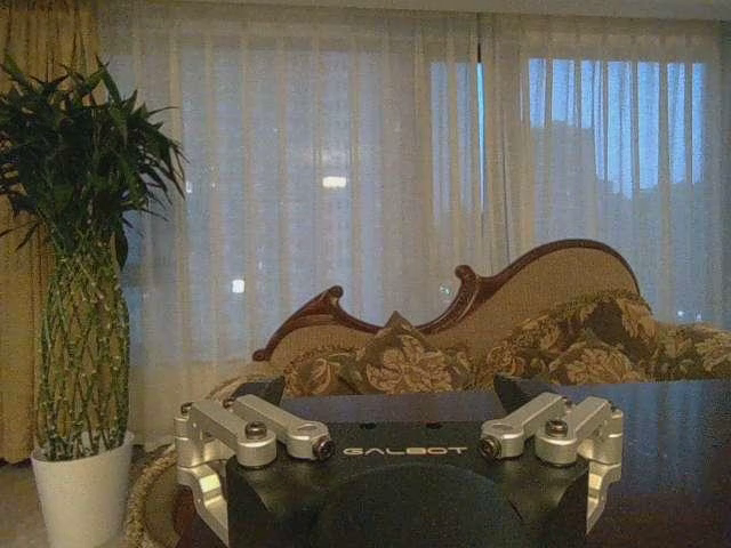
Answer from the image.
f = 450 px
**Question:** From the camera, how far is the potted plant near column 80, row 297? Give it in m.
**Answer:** It's 1.64 m away.

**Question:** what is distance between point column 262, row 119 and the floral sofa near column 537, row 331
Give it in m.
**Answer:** Approximately 1.78 m.

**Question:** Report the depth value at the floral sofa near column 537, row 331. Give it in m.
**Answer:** The floral sofa near column 537, row 331 sits about 1.73 m away.

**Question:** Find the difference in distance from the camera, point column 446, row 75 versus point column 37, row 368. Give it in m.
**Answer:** It's 0.33 m farther away.

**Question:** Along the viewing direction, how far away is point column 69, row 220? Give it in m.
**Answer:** It's roughly 1.60 m from the lens.

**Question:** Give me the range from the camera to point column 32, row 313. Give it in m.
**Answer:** 2.22 m from the camera.

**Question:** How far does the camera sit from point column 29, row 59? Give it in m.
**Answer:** I'd say 2.14 m.

